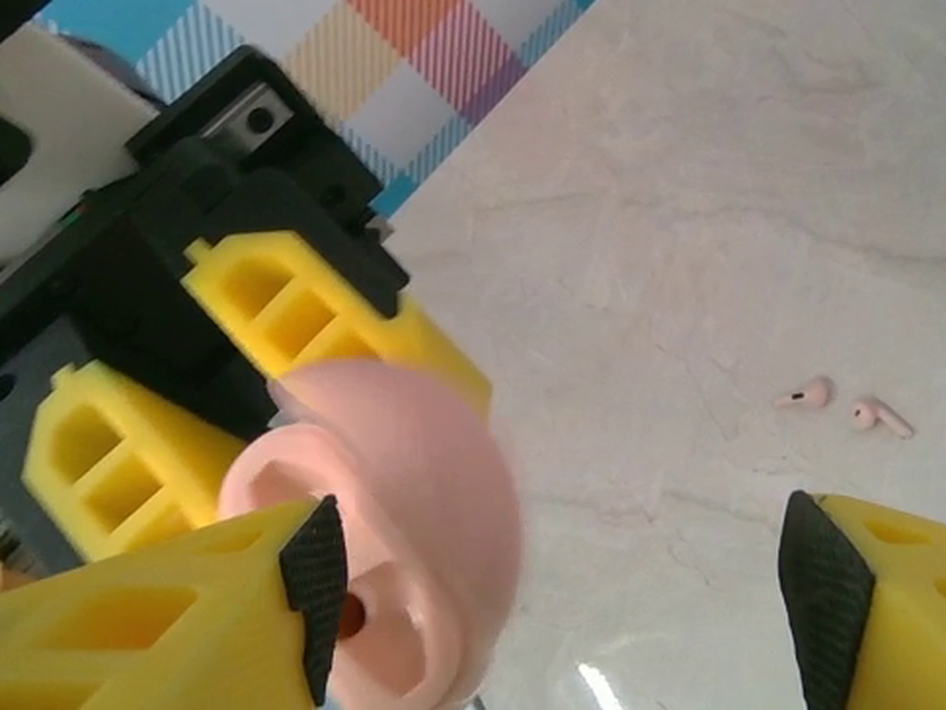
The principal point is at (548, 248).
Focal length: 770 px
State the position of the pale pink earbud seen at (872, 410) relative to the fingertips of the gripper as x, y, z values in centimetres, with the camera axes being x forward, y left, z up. [32.1, -17.4, -5.3]
